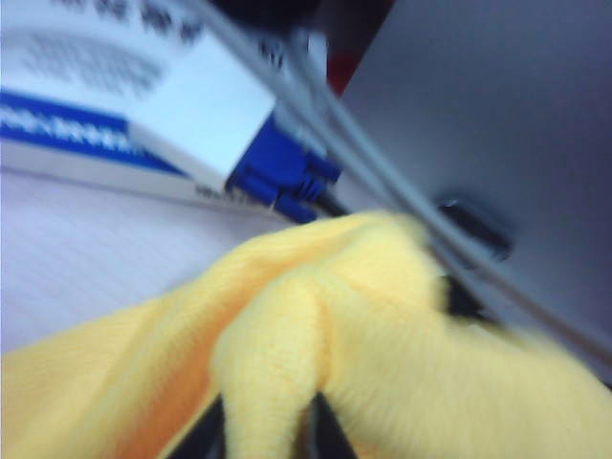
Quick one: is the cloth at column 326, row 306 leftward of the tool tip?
no

